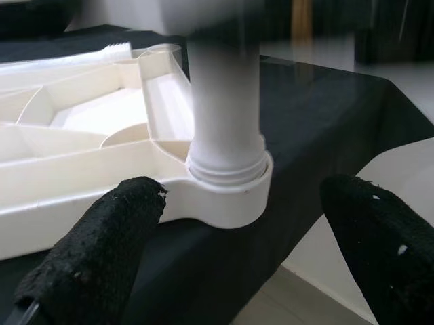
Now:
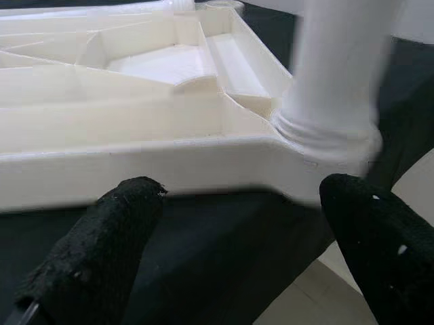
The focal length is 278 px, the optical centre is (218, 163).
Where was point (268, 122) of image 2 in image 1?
[183, 164]
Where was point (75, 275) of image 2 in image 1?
on the gripper
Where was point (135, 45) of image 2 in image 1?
[82, 93]
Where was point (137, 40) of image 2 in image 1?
[83, 89]
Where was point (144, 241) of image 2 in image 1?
on the gripper
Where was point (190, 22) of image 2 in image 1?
[132, 68]
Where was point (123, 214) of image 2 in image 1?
on the gripper
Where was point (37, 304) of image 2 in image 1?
on the gripper
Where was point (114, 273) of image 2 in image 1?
on the gripper
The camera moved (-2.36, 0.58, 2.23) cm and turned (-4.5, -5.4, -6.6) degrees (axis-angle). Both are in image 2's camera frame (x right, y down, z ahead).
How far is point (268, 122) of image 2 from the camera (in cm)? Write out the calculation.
Same point in image 1: (183, 164)
Lens distortion: small
With the camera's turn undone = (183, 164) rotated by (4.5, 5.4, 6.6) degrees = (211, 140)
Parallax in x = 211 - 268 = -57 px
Pixels from centre = 211 - 218 = -7 px
Depth = (focal length * move right - pixels from centre * move ahead) / parallax = (278 * (-2.36) - (-7) * 2.23) / (-57) = (-656.08 - (-15.61)) / (-57) = -640.47 / (-57) = 11.2 cm
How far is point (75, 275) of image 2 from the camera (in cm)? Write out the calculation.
Same point in image 1: it moves with the camera, so can't triangulate
Estimated depth ~ 5.3 cm
